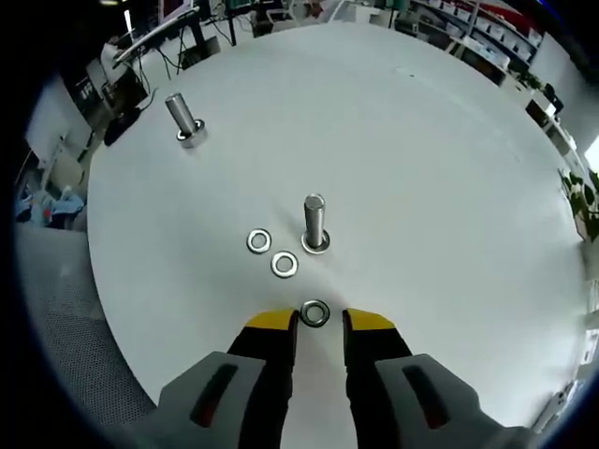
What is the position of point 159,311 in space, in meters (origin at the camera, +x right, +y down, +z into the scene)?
(-0.131, 0.075, 0.117)

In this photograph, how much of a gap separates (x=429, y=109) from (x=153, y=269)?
380 millimetres

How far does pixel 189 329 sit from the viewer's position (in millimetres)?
114

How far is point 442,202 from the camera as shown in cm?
15.4

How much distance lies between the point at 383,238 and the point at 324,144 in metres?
0.10

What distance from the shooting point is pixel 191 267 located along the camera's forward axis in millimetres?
133

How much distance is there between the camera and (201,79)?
0.27m

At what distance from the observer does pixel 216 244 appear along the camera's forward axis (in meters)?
0.14

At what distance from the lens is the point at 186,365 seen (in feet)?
0.33

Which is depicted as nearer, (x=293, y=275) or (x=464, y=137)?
(x=293, y=275)

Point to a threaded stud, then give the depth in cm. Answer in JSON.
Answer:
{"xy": [314, 223], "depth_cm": 9.8}

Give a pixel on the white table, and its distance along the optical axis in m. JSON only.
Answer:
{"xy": [421, 168], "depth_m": 0.168}

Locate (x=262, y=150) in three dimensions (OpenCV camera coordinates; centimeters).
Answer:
(-4.9, -7.0, 17.7)

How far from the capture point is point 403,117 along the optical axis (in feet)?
0.66

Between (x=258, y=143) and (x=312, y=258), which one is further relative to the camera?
(x=258, y=143)

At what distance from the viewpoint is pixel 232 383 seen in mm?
44

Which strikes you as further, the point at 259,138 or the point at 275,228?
the point at 259,138

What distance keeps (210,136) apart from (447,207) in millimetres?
261
